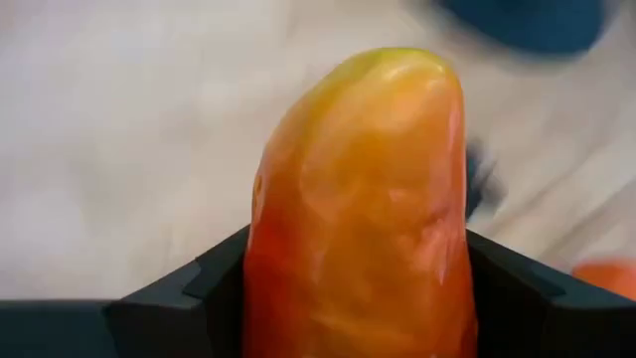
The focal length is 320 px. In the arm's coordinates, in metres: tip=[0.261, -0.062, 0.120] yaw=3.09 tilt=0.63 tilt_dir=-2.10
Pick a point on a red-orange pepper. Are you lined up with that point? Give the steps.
Red-orange pepper: pixel (363, 208)
Where the gripper would land, going straight down: (350, 238)
Error right in the picture ≈ -0.015 m, after correcting for the viewing angle (in raw pixels, the point is right of the landing spot)
Error up in the picture ≈ 0.004 m
Picture right, in the arm's axes = (cos(yaw), sin(yaw)) = (cos(3.09), sin(3.09)) = (-0.999, 0.052)
Picture up, in the arm's axes = (-sin(yaw), cos(yaw)) = (-0.052, -0.999)
Move = error right × picture right + error up × picture up = -0.015 × (-0.999, 0.052) + 0.004 × (-0.052, -0.999) = (0.015, -0.005) m
New position = tip + move = (0.261, -0.062) + (0.015, -0.005) = (0.276, -0.067) m
Distance to move = √(0.015² + (-0.005)²) = 0.016 m
Lined up (within 0.02 m)? 0.016 < 0.02, so yes
